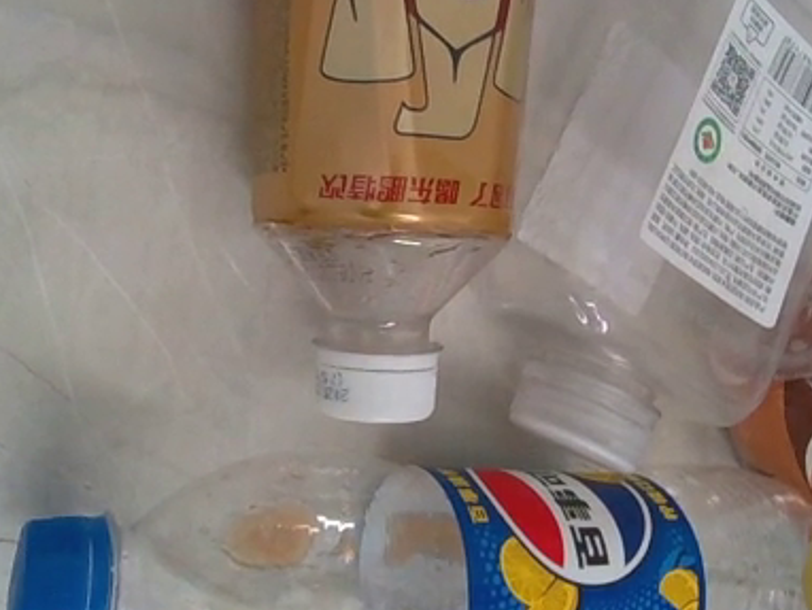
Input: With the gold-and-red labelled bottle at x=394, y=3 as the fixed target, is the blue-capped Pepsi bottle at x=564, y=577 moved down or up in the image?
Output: Up.
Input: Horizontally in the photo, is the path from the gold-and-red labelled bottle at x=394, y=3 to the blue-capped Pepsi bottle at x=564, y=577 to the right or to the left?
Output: Right.
